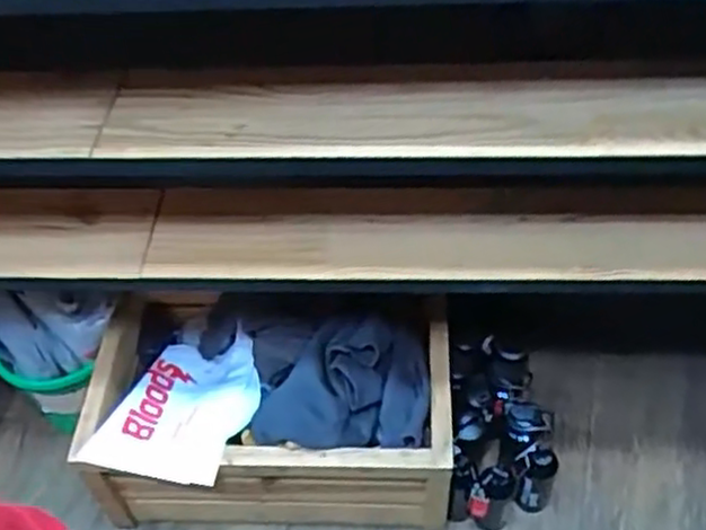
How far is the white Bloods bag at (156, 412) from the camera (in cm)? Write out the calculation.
Opposite edges: (245, 333), (125, 473)
Actual size ≈ 33.6 cm
Apparent size = √((245 - 125)² + (473 - 333)²) = 184 px
Focal length ≈ 800 px
Depth = focal length · actual size / apparent size = 800 · 33.6 / 184 = 146.1 cm
